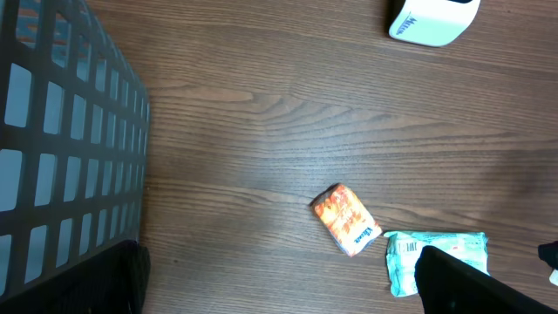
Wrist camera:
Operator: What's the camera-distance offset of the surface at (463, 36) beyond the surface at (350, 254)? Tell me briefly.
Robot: Around 2.3 inches deeper.
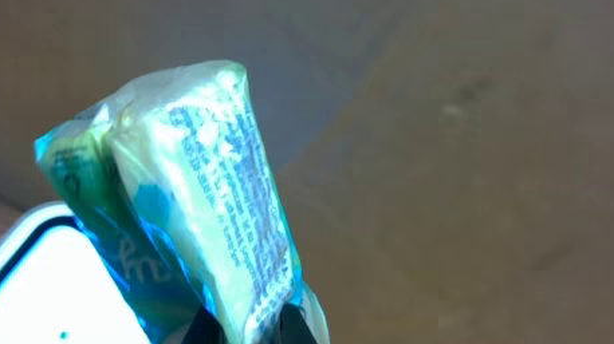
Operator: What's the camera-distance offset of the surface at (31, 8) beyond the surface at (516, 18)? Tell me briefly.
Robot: Around 1.0 inches deeper.
